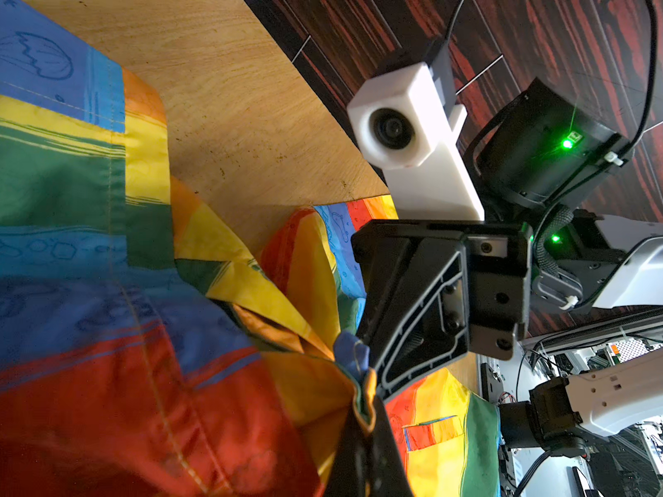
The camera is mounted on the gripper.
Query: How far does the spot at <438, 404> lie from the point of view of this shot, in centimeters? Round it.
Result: 38cm
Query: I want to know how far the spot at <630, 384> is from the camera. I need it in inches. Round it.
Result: 12in
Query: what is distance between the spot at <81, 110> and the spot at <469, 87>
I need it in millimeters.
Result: 490mm
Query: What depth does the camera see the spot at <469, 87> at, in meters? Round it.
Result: 0.44m
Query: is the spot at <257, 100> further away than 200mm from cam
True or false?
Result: true
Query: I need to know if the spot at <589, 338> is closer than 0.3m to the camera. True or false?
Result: false
